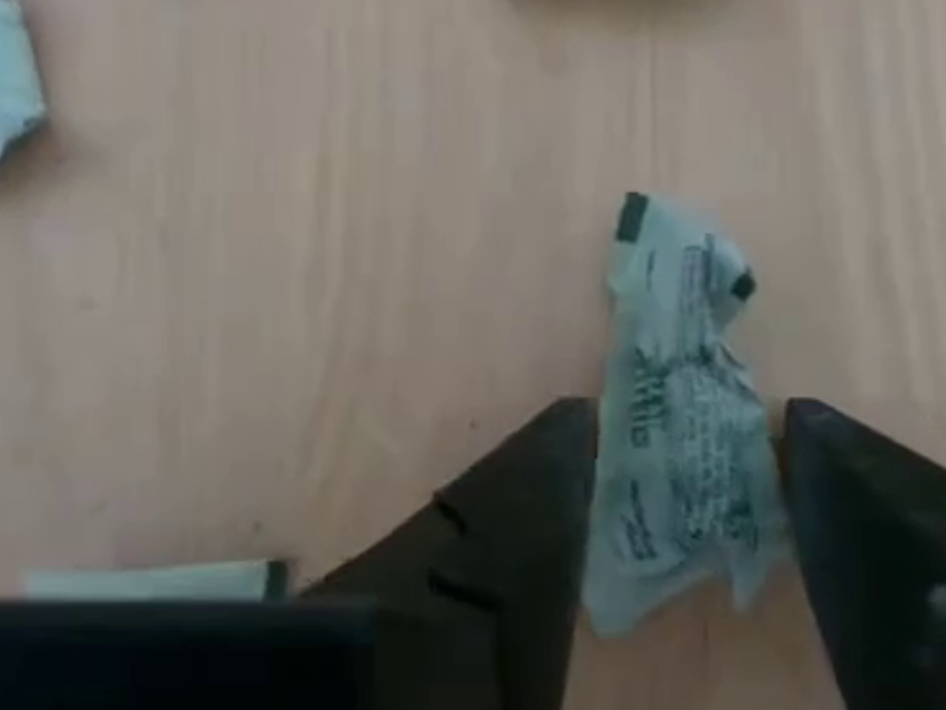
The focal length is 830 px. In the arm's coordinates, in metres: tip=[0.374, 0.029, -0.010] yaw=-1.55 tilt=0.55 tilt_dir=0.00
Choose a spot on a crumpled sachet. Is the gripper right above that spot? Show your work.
Crumpled sachet: at (680, 378)
Spot straight below the gripper: (681, 428)
Error right in the image ≈ -0.001 m
Error up in the image ≈ 0.006 m
Image right, in the arm's axes = (cos(yaw), sin(yaw)) = (cos(-1.55), sin(-1.55)) = (0.021, -1.000)
Image up, in the arm's axes = (-sin(yaw), cos(yaw)) = (1.000, 0.021)
Move = error right * image right + error up * image up = -0.001 * (0.021, -1.000) + 0.006 * (1.000, 0.021) = (0.006, 0.001) m
Target = tip + move = (0.374, 0.029) + (0.006, 0.001) = (0.380, 0.030) m
Distance to move = sqrt(0.006^2 + 0.001^2) = 0.006 m
Lined up (within 0.02 m)? 0.006 < 0.02, so yes
